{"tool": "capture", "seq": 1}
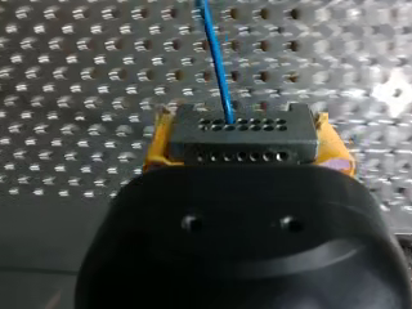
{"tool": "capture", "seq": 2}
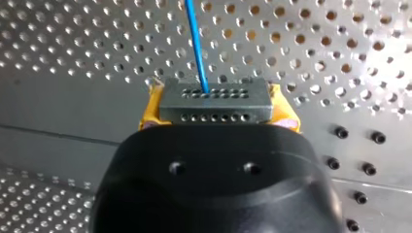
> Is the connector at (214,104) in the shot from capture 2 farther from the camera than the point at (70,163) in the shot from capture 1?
No
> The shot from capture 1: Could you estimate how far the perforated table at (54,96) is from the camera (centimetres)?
28.4 cm
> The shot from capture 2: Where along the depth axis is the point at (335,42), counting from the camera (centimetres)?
23.4 cm
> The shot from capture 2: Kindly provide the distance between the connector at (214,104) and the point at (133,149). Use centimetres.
4.5 cm
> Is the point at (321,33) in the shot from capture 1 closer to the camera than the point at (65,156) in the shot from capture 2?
Yes
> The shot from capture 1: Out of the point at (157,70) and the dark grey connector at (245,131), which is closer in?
The dark grey connector at (245,131)
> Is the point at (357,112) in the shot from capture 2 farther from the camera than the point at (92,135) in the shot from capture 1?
No
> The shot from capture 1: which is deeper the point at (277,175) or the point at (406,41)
The point at (406,41)
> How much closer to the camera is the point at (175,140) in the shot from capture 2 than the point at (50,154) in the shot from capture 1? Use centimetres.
22.0 cm
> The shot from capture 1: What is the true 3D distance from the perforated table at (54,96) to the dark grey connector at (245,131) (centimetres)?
21.1 cm
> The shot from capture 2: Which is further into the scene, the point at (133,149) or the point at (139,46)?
The point at (139,46)
